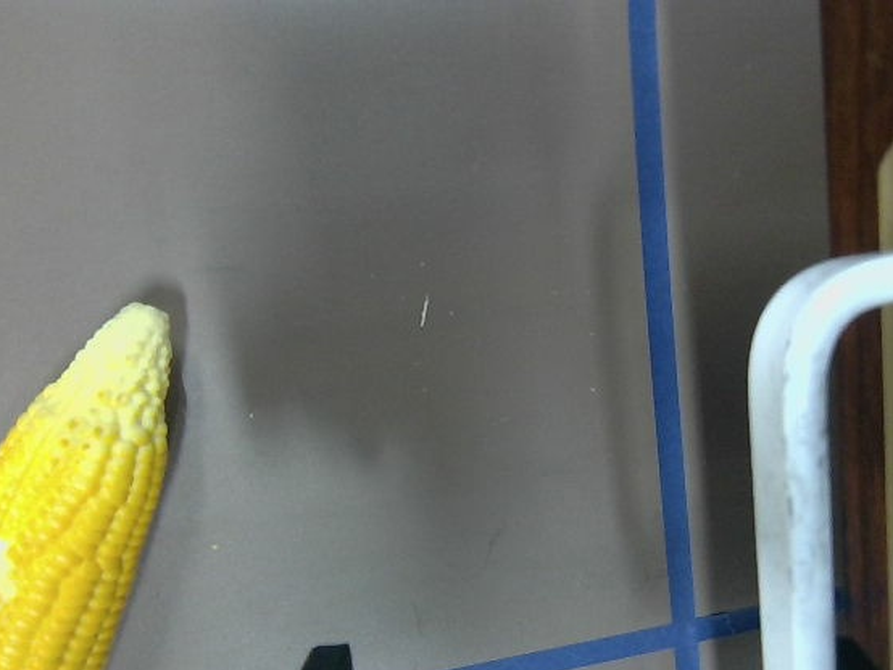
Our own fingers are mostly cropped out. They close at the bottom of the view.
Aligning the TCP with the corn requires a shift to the left.
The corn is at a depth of 8 in.
